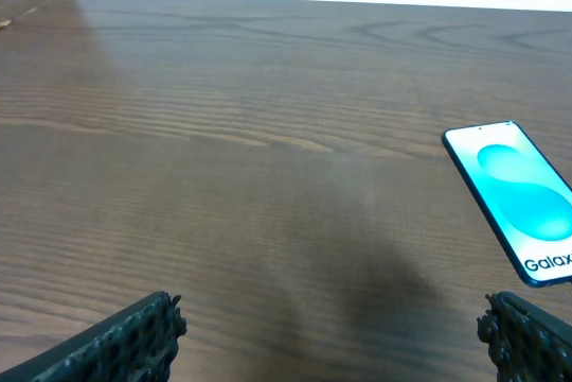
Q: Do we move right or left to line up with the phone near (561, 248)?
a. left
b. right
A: b
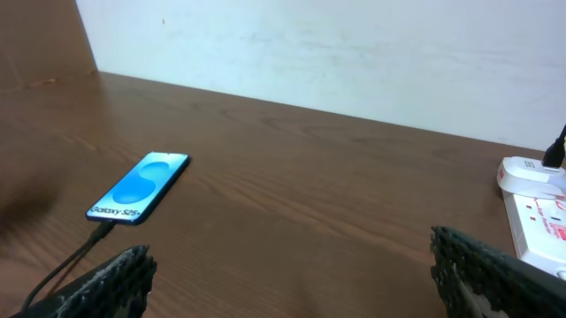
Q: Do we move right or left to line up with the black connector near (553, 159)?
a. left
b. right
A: b
